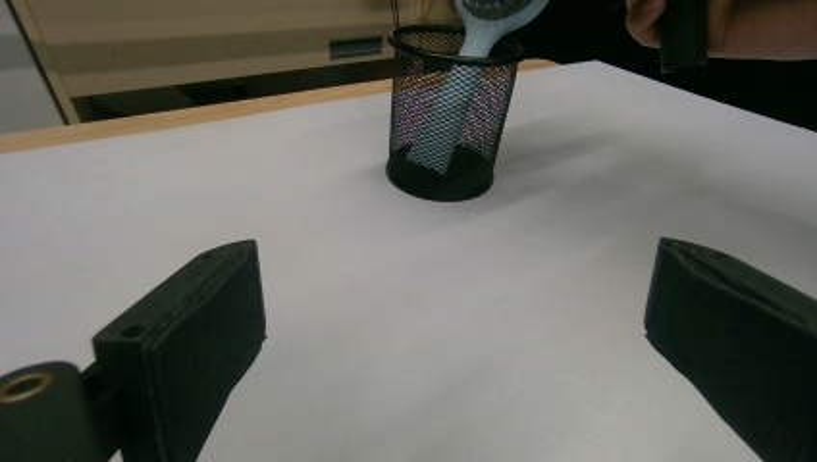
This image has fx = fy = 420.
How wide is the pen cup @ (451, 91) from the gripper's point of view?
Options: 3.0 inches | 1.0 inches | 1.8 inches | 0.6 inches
3.0 inches
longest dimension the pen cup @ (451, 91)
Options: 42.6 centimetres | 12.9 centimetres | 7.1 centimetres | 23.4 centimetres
12.9 centimetres
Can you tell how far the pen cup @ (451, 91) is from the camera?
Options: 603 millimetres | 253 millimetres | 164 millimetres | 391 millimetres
253 millimetres
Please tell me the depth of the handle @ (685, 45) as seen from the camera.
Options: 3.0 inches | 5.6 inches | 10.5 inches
10.5 inches
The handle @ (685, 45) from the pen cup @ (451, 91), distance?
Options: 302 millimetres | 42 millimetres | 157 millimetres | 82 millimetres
157 millimetres
